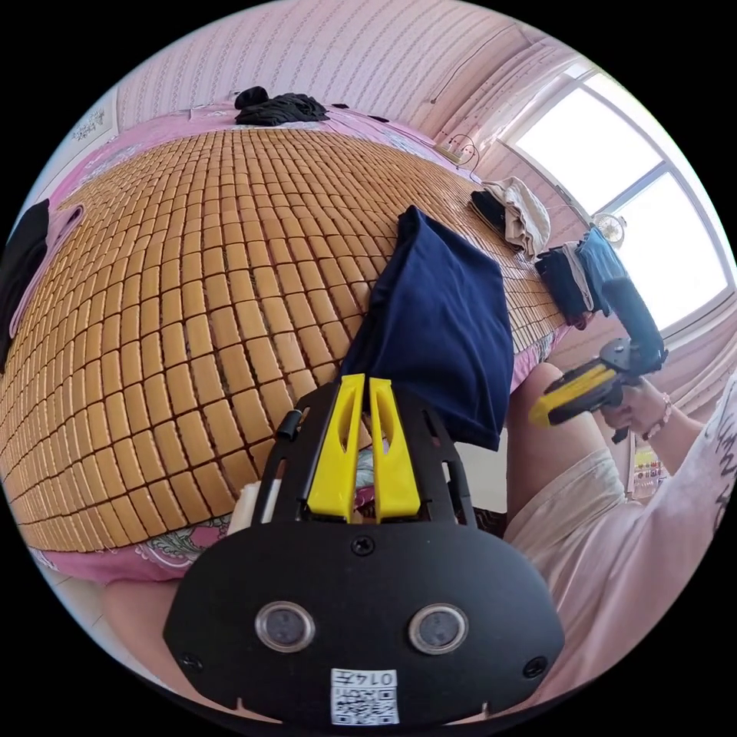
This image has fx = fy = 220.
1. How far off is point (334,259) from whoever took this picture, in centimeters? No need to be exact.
It's 23 cm away.
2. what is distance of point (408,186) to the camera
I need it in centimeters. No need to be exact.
That's 40 cm.
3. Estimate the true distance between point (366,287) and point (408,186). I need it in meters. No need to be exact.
Straight line: 0.41 m.
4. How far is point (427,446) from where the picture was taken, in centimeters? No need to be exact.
It's roughly 8 cm from the lens.
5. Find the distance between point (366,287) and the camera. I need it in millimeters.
Its depth is about 235 mm.
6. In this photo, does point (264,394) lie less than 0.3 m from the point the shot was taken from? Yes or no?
yes
